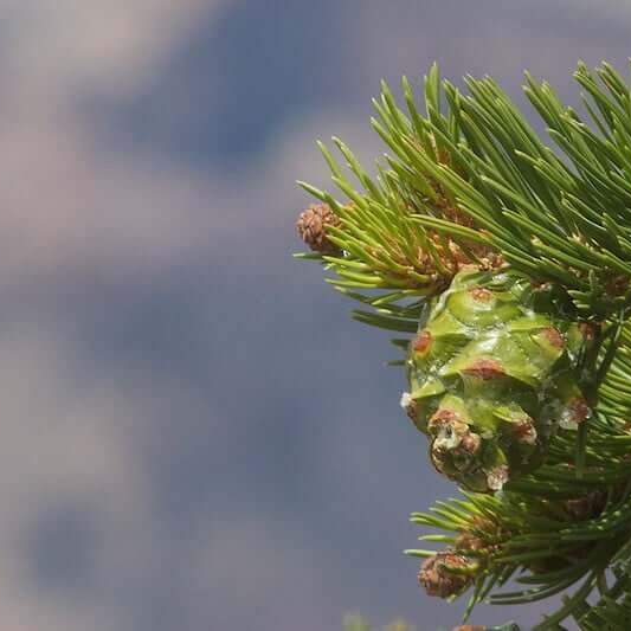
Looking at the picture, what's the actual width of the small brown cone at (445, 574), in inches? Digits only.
0.4
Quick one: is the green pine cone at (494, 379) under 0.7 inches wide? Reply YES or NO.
NO
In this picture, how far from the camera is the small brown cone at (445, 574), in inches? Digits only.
15.1
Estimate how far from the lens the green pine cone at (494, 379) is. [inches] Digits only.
12.8
